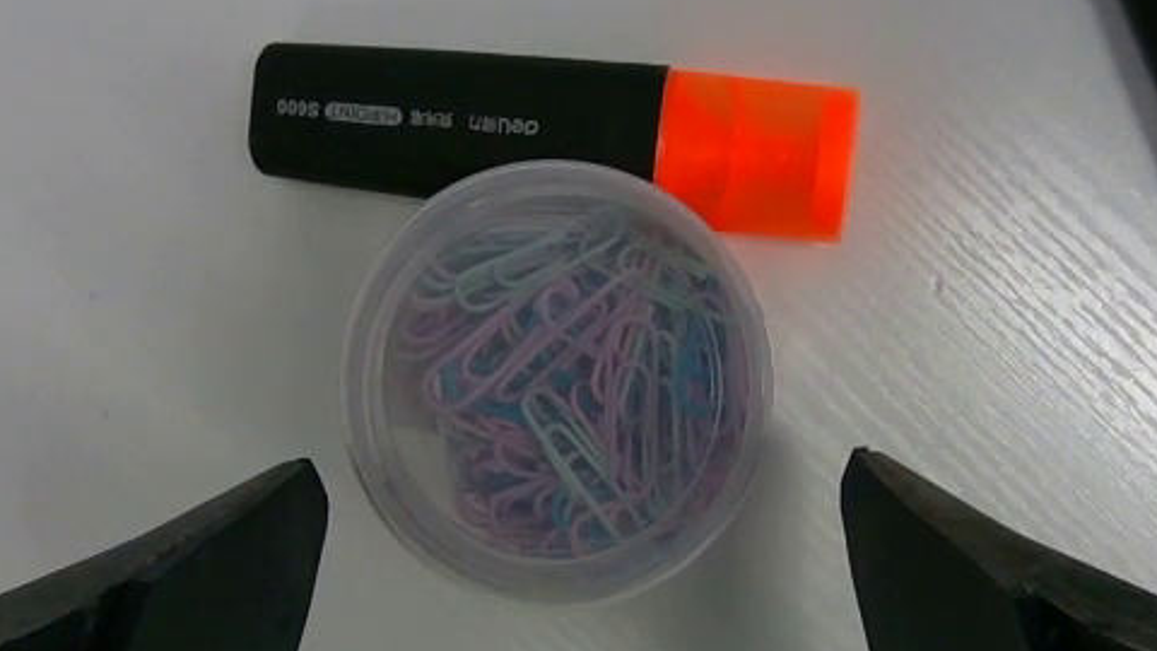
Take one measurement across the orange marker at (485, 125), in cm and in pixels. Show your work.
Actual size: about 10.3 cm
Opposite edges: (254, 99), (848, 167)
Size in pixels = sqrt((848 - 254)^2 + (167 - 99)^2) = 598 px
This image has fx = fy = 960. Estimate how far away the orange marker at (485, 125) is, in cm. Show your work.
Depth = focal length * actual size / size in pixels = 960 * 10.3 / 598 = 16.5 cm
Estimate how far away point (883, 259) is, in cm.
16.9
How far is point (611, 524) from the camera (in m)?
0.138
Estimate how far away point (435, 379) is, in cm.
13.9
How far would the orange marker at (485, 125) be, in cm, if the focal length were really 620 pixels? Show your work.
Depth = focal length * actual size / size in pixels = 620 * 10.3 / 598 = 10.7 cm
